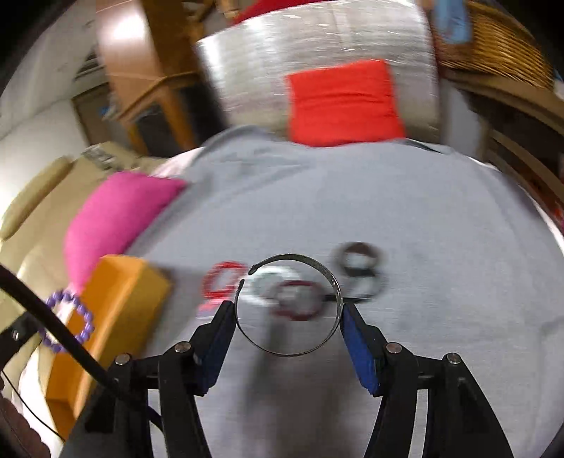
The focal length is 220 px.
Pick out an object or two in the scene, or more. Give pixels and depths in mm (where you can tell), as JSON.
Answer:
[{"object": "red cushion", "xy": [342, 102], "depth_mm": 613}, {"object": "white bead bracelet", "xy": [268, 282]}, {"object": "dark red ring", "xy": [300, 307]}, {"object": "grey cloth", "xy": [353, 197], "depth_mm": 347}, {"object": "thin open metal bangle", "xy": [286, 354]}, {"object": "red bead bracelet", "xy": [222, 282]}]

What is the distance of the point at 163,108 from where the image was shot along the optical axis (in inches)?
28.20

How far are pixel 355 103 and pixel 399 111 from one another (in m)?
0.240

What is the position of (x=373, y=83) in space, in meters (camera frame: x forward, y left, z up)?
(0.561, -0.314, 0.589)

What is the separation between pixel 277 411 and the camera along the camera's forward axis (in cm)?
15.1

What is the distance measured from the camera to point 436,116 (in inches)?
23.77

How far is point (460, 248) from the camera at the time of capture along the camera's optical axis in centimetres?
21.4

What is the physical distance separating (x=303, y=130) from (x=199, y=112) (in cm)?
57.6

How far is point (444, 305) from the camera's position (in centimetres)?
17.6

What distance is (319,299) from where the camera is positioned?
224mm

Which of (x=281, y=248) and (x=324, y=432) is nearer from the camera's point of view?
(x=324, y=432)

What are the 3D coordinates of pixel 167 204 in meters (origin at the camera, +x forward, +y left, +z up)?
(0.484, 0.299, 0.110)

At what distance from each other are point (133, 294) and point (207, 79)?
41.01 inches

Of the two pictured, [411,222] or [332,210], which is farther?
[332,210]

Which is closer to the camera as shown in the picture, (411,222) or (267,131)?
(411,222)

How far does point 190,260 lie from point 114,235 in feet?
0.790

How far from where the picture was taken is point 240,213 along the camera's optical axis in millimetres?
407

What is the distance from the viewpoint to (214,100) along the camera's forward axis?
33.61 inches
